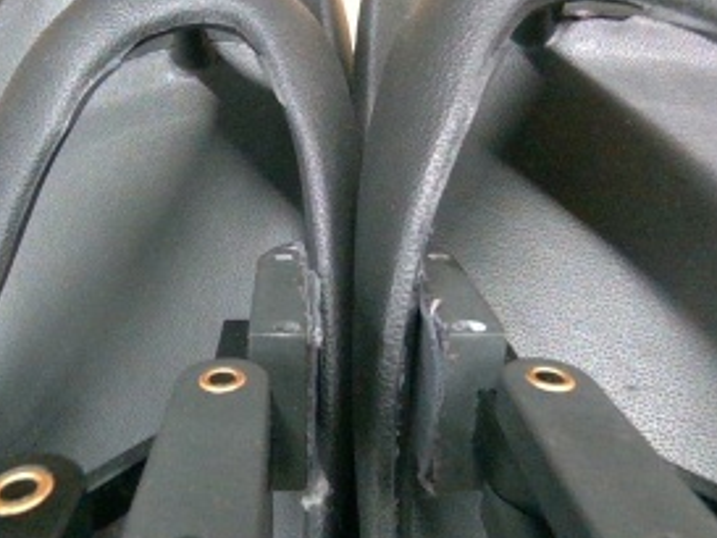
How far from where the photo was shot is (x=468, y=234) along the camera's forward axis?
0.14 m

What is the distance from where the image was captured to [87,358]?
15.7 centimetres

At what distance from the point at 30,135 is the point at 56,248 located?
0.07 meters

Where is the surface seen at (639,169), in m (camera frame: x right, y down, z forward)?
(0.072, -0.026, 0.153)

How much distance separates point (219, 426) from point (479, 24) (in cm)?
7.3

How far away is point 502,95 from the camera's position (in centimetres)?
15.4

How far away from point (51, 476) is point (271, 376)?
1.24 inches

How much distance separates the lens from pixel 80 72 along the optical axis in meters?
0.10

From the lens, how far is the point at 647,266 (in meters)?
0.15

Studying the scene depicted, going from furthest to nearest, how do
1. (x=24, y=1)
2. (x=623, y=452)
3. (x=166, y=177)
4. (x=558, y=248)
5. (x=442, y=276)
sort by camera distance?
(x=24, y=1), (x=166, y=177), (x=558, y=248), (x=442, y=276), (x=623, y=452)

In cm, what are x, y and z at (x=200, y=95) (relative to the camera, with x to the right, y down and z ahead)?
(-4.8, -5.3, 17.0)

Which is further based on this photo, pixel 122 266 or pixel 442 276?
pixel 122 266

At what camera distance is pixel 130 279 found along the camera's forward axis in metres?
0.16

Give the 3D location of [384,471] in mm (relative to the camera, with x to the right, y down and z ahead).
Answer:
(4, 32, 91)

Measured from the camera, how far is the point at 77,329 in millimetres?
158

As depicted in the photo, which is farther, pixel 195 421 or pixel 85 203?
pixel 85 203

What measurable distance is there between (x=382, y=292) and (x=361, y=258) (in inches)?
0.53

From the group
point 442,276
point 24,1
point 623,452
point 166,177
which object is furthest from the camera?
point 24,1

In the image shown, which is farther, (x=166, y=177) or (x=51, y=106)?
(x=166, y=177)

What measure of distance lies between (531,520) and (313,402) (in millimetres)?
33

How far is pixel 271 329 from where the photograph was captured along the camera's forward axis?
0.08m

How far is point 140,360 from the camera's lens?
15.4cm

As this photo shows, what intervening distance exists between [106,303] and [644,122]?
15.6 cm
